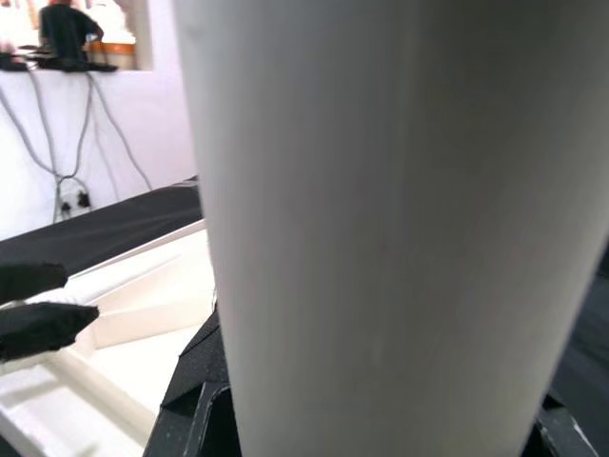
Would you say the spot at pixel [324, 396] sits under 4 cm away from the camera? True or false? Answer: false
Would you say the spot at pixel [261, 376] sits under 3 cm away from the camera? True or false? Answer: false
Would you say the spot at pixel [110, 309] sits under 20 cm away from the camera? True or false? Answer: false
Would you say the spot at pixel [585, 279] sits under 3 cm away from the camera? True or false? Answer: false
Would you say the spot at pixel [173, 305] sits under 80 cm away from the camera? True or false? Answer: true
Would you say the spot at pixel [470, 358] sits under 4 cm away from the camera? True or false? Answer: false
